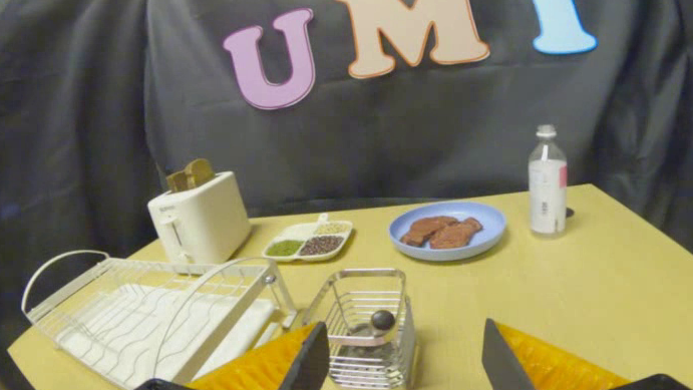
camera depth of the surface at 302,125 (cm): 87.4
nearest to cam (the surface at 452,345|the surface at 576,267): surface at 452,345
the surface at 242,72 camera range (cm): 86.9
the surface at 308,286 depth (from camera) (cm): 47.9
